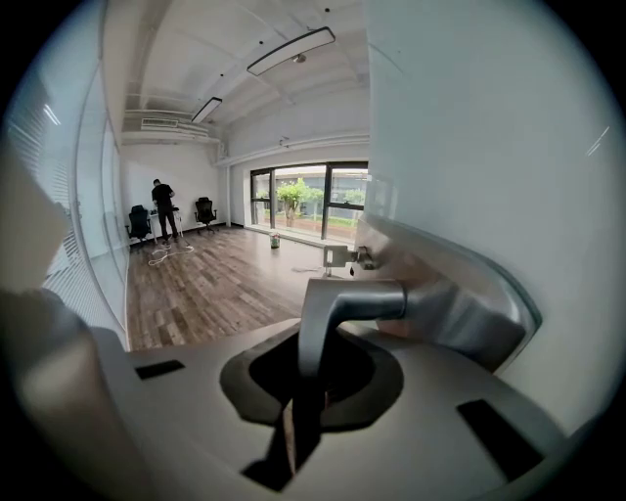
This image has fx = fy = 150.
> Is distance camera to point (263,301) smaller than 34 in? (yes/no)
no
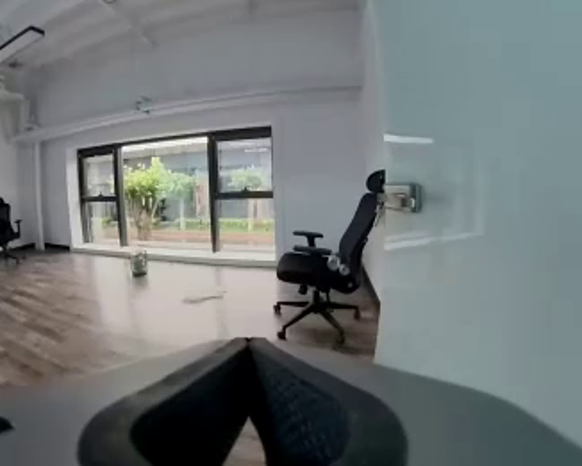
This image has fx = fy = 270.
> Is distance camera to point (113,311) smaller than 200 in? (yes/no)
yes
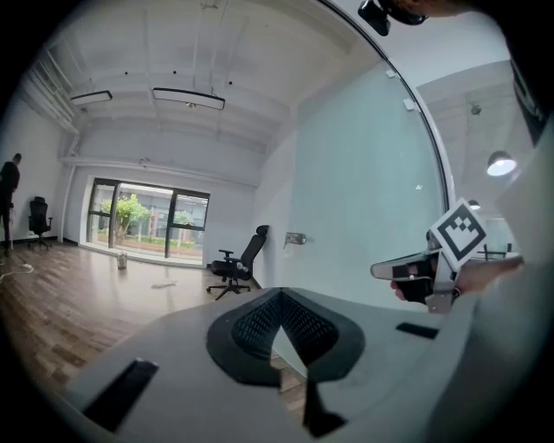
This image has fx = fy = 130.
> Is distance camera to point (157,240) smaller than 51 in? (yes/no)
no
